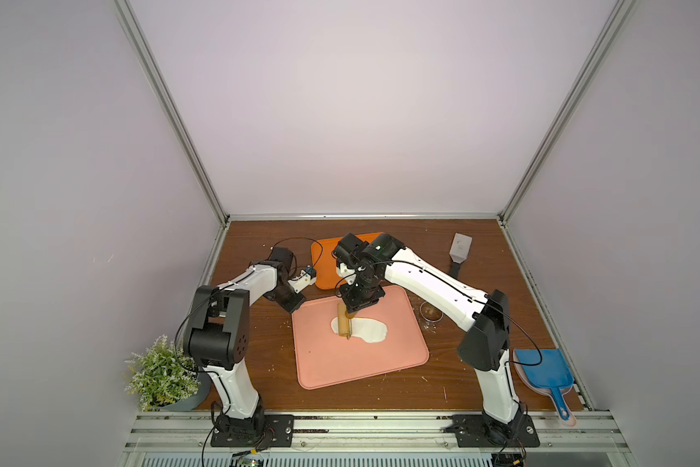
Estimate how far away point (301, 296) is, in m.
0.88
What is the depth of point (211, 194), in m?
1.16
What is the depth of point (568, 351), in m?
0.93
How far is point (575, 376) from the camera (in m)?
0.88
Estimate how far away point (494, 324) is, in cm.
53.9
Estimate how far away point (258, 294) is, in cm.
65.1
